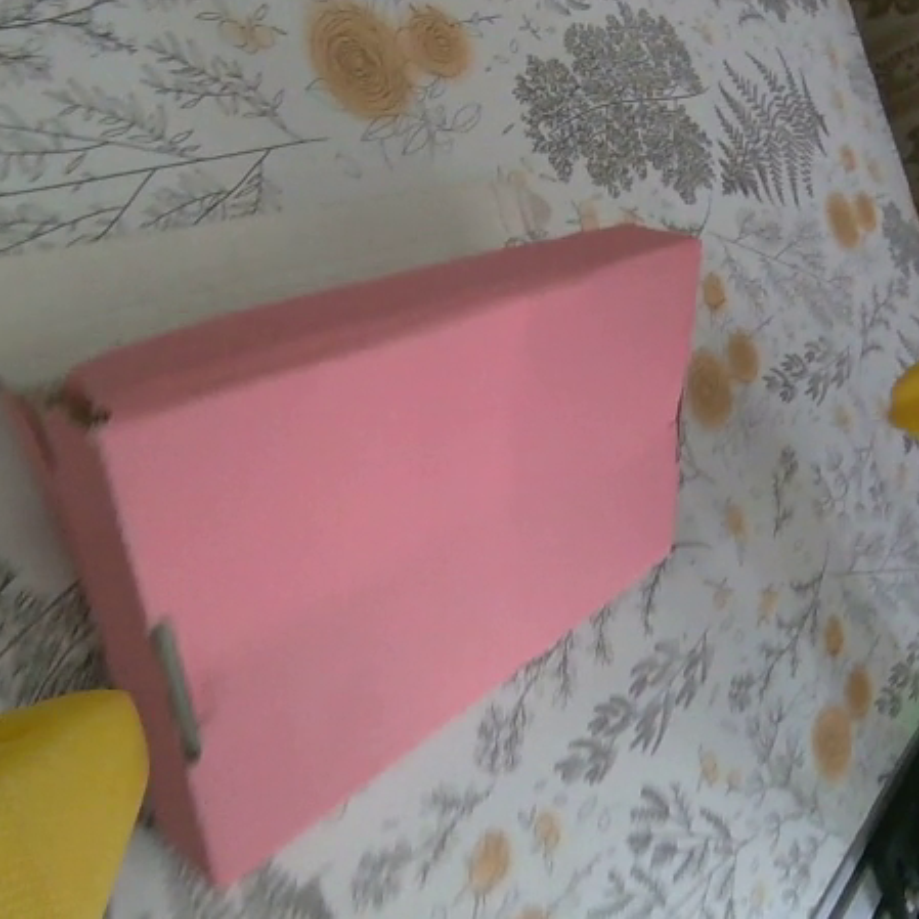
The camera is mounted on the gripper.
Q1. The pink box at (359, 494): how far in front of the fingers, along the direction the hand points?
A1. 3.7 in

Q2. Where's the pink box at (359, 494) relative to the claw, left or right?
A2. Left

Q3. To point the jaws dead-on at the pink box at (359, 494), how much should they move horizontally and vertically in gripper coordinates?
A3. 1.6 in left, 1.0 in down

